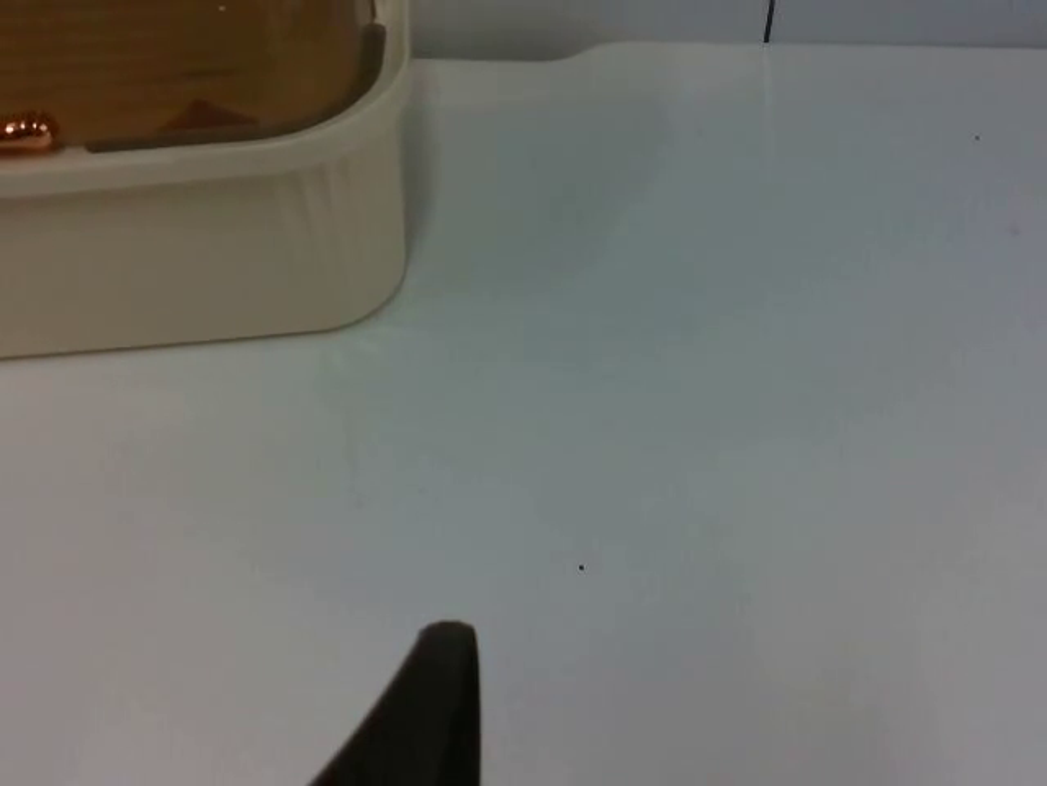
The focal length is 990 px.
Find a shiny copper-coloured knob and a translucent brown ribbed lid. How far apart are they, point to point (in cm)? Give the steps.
Shiny copper-coloured knob: pixel (26, 131), depth ≈ 42.9 cm
Translucent brown ribbed lid: pixel (125, 72), depth ≈ 42.7 cm
Difference in the image plane ≈ 4.9 cm
Depth difference = 42.9 - 42.7 = 0.2 cm
Total distance = √(difference in the image plane² + depth difference²) = √(4.9² + 0.2²) = 4.9 cm
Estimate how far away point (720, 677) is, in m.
0.422
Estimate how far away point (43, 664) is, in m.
0.438
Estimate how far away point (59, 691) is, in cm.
43.0
